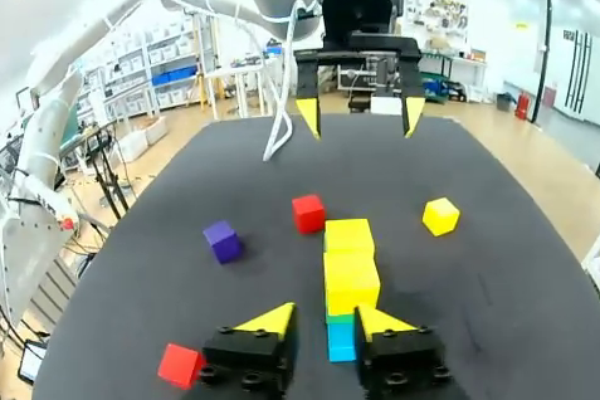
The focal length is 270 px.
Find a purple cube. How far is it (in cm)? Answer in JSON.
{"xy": [224, 243], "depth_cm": 26.1}
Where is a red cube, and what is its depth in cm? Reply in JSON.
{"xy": [308, 209], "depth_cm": 29.8}
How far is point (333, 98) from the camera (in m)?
3.516
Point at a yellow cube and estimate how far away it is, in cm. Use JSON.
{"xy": [440, 218], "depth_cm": 28.9}
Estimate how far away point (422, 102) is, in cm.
23.6
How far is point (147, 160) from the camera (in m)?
2.214
